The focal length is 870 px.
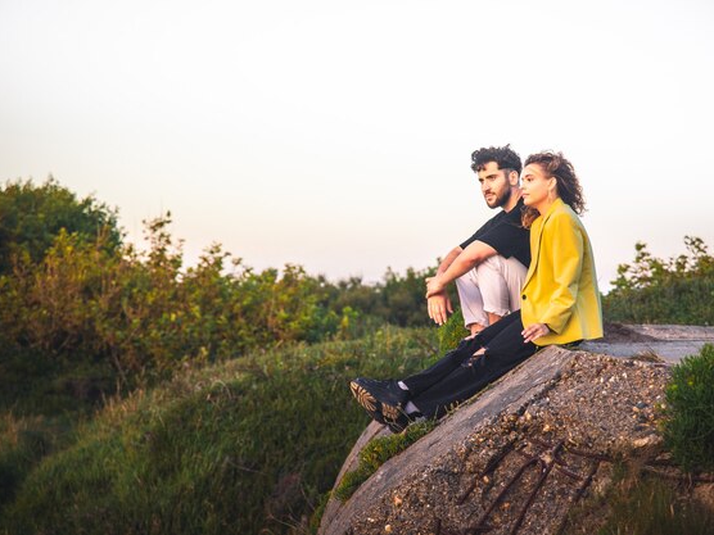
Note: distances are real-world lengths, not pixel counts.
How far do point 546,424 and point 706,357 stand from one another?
2.84 feet

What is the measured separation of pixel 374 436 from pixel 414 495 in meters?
1.76

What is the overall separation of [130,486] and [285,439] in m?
1.64

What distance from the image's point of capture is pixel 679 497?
4.14m

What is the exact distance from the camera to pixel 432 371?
229 inches

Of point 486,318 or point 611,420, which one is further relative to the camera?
point 486,318

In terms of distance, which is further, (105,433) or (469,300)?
(105,433)

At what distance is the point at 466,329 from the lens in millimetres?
7809

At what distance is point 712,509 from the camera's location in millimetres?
4008

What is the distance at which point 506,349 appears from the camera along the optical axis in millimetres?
5547

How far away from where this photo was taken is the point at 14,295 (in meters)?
15.0

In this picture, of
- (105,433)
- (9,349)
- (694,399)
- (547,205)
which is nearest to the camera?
(694,399)

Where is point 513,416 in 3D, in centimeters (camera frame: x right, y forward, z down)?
(83, 464, 79)

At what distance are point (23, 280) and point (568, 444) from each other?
12.8m

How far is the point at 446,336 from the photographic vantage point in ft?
26.7

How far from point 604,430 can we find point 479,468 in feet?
2.22

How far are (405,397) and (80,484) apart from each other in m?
5.16

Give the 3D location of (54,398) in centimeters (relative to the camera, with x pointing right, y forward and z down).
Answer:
(-451, 1303, 195)

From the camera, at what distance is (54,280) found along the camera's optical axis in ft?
48.8

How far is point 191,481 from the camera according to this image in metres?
8.51

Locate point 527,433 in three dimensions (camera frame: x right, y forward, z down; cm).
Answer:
(90, 461, 87)

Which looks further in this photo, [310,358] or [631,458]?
[310,358]

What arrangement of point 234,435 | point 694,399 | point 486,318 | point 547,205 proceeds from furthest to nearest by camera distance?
point 234,435, point 486,318, point 547,205, point 694,399
